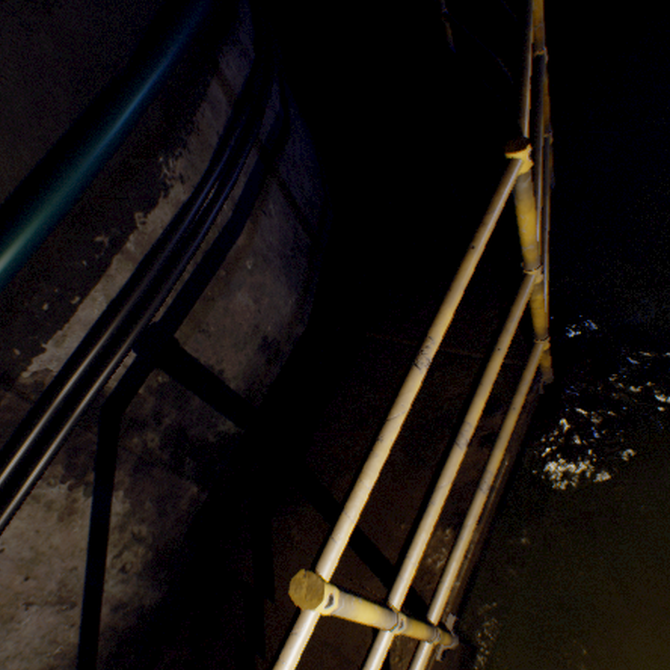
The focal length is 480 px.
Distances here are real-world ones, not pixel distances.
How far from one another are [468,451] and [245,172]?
5.83ft

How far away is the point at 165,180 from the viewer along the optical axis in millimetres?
2029

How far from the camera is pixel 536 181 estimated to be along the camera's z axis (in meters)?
1.98

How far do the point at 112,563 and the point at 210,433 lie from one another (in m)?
0.77

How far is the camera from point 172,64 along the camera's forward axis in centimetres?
189

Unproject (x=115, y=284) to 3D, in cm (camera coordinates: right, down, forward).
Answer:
(-91, -21, 194)

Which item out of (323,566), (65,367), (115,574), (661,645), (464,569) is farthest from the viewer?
(661,645)

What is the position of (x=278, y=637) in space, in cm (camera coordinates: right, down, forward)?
(-28, 146, 225)

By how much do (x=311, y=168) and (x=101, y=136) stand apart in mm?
1843

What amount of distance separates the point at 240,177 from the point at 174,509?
5.80 ft

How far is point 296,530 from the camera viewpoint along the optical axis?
2335 millimetres

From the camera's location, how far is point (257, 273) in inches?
103

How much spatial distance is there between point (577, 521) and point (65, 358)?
2785 millimetres

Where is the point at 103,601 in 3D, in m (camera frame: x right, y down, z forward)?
(-1.13, 1.29, 2.21)

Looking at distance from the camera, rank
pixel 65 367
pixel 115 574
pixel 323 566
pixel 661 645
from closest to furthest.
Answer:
pixel 323 566
pixel 65 367
pixel 115 574
pixel 661 645

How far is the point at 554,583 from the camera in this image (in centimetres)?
267

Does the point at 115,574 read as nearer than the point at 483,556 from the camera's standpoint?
Yes

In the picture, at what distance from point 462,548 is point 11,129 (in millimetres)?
2101

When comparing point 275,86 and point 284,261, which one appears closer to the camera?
point 284,261

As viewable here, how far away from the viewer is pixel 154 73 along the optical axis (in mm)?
1793

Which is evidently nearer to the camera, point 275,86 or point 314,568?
point 314,568

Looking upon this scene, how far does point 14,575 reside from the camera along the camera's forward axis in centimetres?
182

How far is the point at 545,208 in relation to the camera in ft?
8.16
